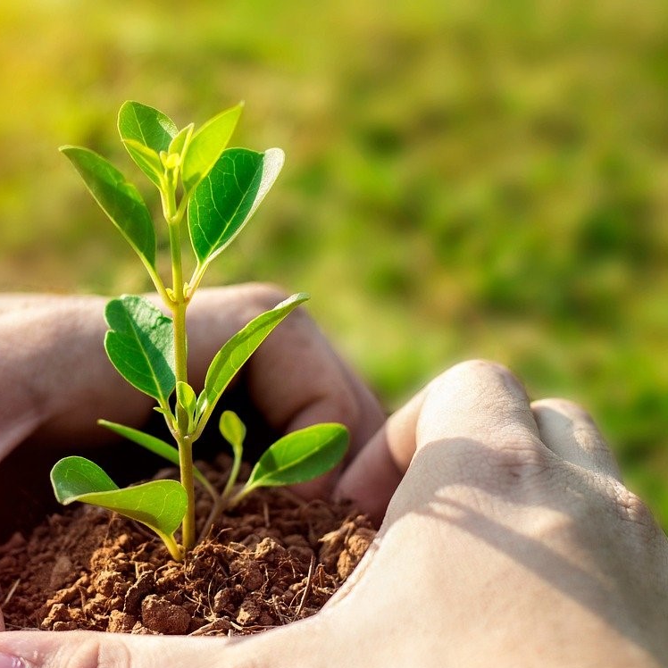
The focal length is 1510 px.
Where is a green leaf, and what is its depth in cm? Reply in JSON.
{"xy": [121, 501], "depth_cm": 32.7}
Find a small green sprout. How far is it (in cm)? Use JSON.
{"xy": [163, 341], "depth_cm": 34.8}
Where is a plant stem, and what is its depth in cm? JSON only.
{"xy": [179, 357], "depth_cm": 33.6}
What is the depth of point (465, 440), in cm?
34.5
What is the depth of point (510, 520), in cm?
32.4
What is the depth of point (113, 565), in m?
0.36
